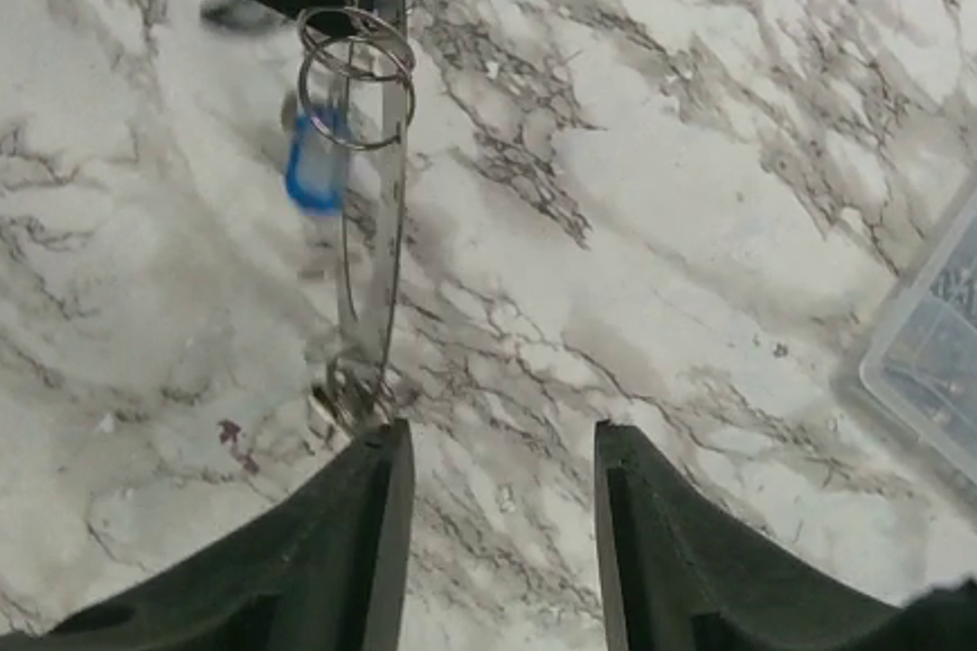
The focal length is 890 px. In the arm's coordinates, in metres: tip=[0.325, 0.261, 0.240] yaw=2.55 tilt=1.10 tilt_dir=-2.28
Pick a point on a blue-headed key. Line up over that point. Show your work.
Blue-headed key: at (318, 165)
Going straight down, the gripper lands at: (406, 496)
Error right in the picture ≈ -0.040 m
Error up in the picture ≈ 0.138 m
Picture right, in the arm's axes = (cos(yaw), sin(yaw)) = (cos(2.55), sin(2.55)) = (-0.830, 0.558)
Picture up, in the arm's axes = (-sin(yaw), cos(yaw)) = (-0.558, -0.830)
Move = error right × picture right + error up × picture up = -0.040 × (-0.830, 0.558) + 0.138 × (-0.558, -0.830) = (-0.044, -0.137) m
New position = tip + move = (0.325, 0.261) + (-0.044, -0.137) = (0.281, 0.124) m
Length of the move = √((-0.044)² + (-0.137)²) = 0.144 m
Lined up already (within 0.02 m)? 0.144 ≥ 0.02, so no
